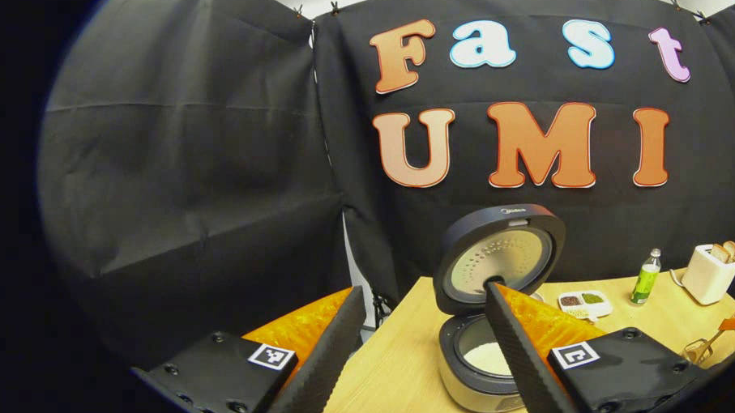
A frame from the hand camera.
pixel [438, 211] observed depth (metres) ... 0.92
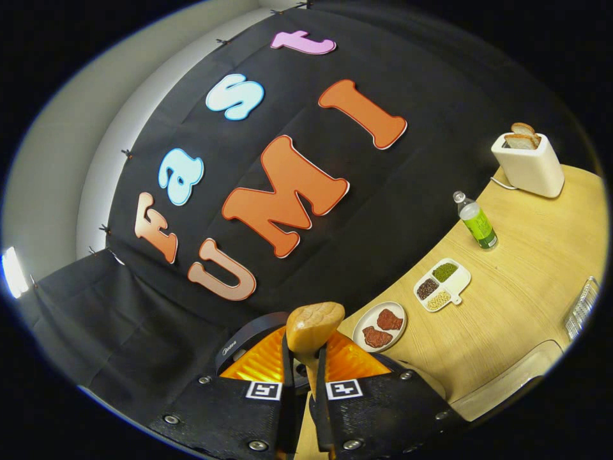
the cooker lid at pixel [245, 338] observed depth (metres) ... 0.22
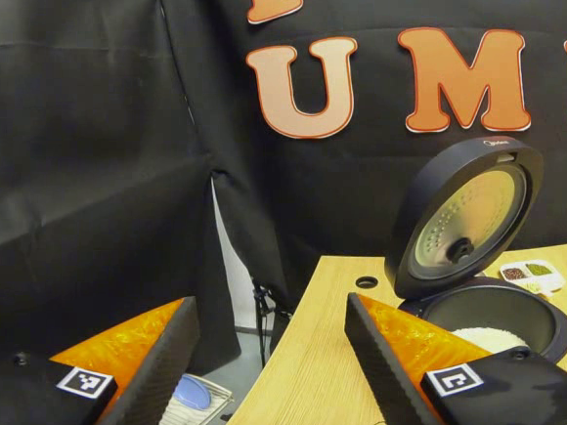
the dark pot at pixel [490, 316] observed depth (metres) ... 0.39
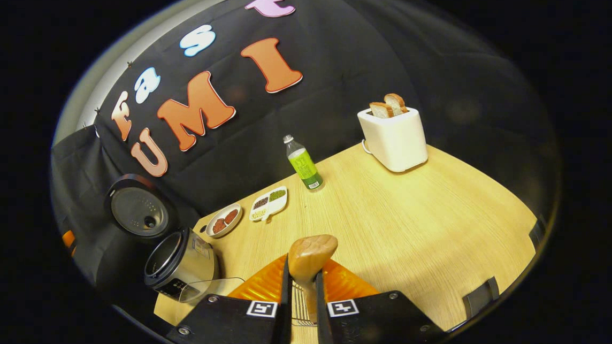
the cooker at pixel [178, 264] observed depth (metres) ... 0.23
